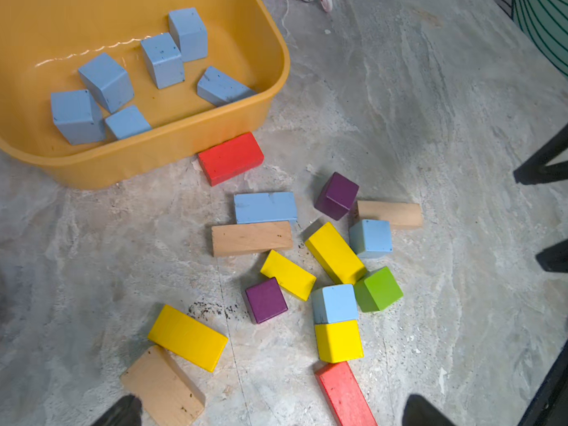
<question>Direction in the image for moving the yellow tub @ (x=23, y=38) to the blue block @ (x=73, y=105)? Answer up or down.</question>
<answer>down</answer>
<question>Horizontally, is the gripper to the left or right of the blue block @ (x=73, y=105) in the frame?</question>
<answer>right</answer>
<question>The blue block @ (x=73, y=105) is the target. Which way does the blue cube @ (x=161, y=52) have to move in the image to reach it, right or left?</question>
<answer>left</answer>
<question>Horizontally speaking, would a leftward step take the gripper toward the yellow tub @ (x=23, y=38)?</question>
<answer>yes</answer>
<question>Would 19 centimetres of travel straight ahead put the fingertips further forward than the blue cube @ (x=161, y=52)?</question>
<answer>no</answer>
